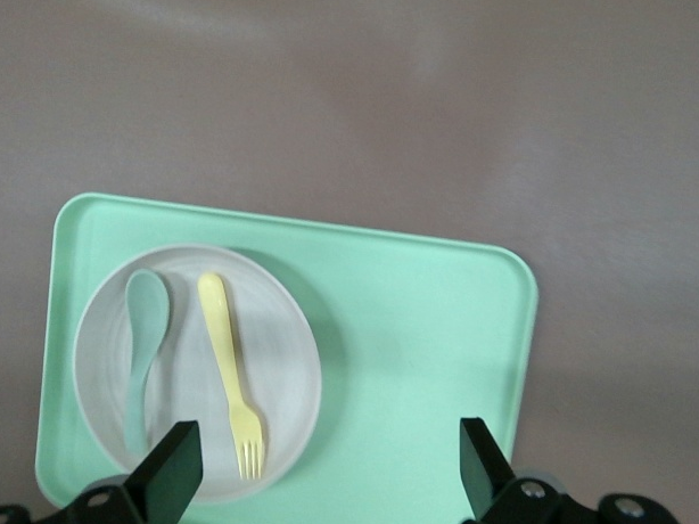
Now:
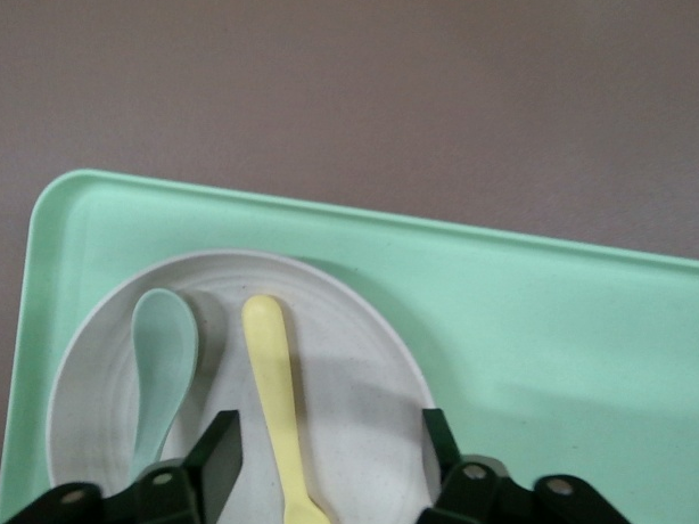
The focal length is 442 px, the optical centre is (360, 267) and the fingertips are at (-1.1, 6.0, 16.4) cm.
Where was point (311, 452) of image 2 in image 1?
[245, 373]
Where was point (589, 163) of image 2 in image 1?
[415, 182]
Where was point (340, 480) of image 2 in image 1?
[264, 390]
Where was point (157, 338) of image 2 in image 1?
[142, 304]
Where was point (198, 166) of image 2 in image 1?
[166, 188]
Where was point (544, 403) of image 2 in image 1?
[390, 336]
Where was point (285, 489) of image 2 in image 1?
[228, 397]
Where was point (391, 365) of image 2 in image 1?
[291, 315]
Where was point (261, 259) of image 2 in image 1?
[206, 249]
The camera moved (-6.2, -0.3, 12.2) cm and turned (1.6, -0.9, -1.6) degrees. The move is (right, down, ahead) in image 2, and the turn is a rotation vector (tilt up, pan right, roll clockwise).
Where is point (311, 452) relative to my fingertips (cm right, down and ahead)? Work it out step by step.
Same point in image 1: (245, 373)
Lens distortion: small
Corrected for the turn = (245, 373) rotated by (-1.6, 0.9, 1.6) degrees = (249, 383)
Parallax in y = 383 - 452 = -69 px
Pixels from centre = 383 - 267 = 116 px
Depth = (focal length * move down - pixels from centre * move ahead) / parallax = (442 * (-0.3) - 116 * 12.2) / (-69) = (-132.6 - 1415.2) / (-69) = -1547.8 / (-69) = 22.4 cm
Right of the camera = (x - centre x) * depth / focal length = (311 - 360) * 22.4 / 442 = -2.5 cm
Down from the camera = (y - centre y) * depth / focal length = (452 - 267) * 22.4 / 442 = 9.4 cm
From the fingertips = (right, down, depth) - fingertips = (-2.5, 9.4, 22.4) - (-1.1, 6.0, 16.4) = (-1.4, 3.4, 6.0) cm
If I closed now, would that point be between the fingertips? no
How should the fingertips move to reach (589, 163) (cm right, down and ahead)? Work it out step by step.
Same point in image 1: (415, 182)
Lens distortion: small
Corrected for the turn = (415, 182) rotated by (-1.6, 0.9, 1.6) degrees = (424, 196)
Parallax in x = 424 - 589 = -165 px
Pixels from centre = 424 - 360 = 64 px
Depth = (focal length * move right - pixels from centre * move ahead) / parallax = (442 * (-6.2) - 64 * 12.2) / (-165) = (-2740.4 - 780.8) / (-165) = -3521.2 / (-165) = 21.3 cm
Right of the camera = (x - centre x) * depth / focal length = (589 - 360) * 21.3 / 442 = 11.0 cm
Down from the camera = (y - centre y) * depth / focal length = (163 - 267) * 21.3 / 442 = -5.0 cm
From the fingertips = (right, down, depth) - fingertips = (11.0, -5.0, 21.3) - (-1.1, 6.0, 16.4) = (12.1, -11.0, 4.9) cm
If I closed now, would that point be between the fingertips? no
